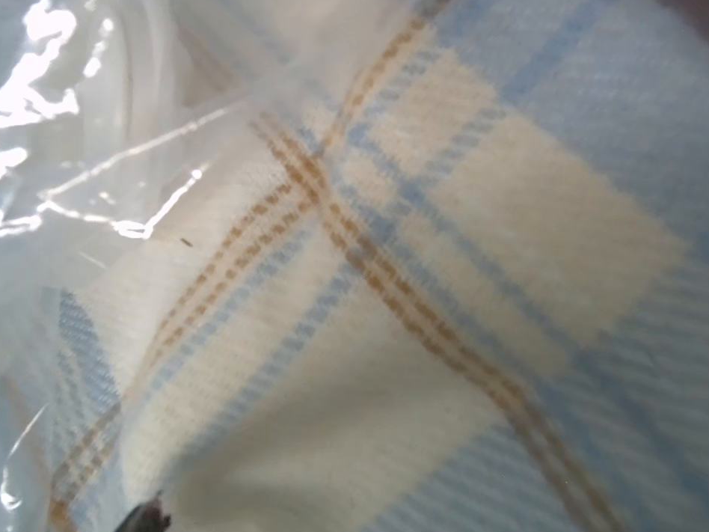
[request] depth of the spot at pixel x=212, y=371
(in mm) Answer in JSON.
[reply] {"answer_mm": 103}
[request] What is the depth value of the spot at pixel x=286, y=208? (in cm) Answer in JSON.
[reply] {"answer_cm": 10.0}
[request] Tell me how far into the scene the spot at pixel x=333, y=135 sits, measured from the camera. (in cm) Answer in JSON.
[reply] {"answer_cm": 9.5}
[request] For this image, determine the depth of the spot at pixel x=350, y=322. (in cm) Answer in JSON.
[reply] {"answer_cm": 9.6}
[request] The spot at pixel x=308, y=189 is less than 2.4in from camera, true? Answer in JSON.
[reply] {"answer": false}
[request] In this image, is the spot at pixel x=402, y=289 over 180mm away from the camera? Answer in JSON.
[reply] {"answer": false}
